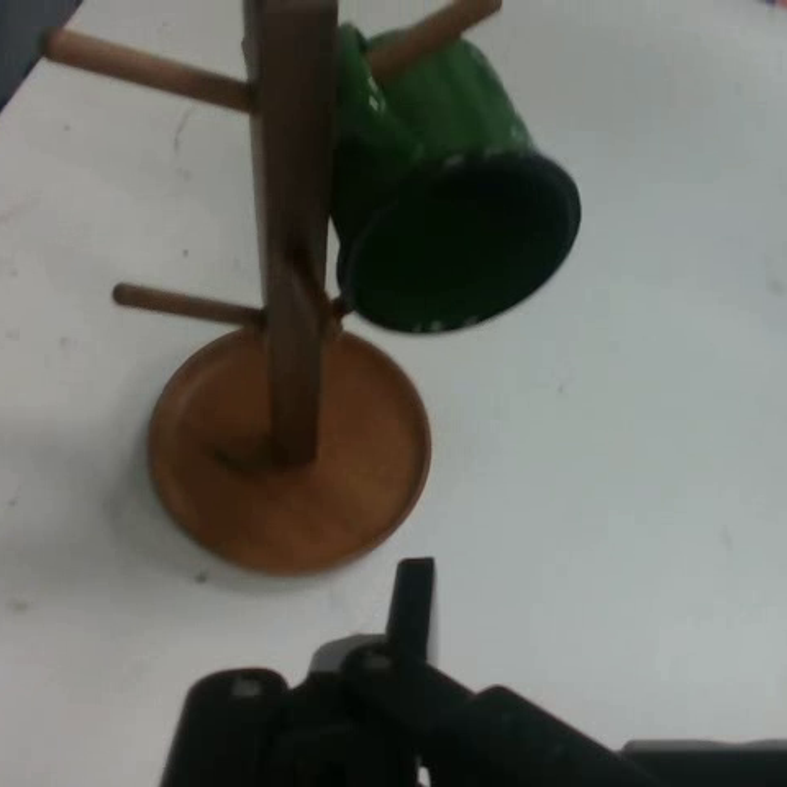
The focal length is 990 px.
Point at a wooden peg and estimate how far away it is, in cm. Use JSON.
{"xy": [68, 48], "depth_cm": 26.8}
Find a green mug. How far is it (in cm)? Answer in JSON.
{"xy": [458, 220], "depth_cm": 38.8}
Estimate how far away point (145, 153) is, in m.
0.63
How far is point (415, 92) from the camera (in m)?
0.33
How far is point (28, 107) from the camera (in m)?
0.63
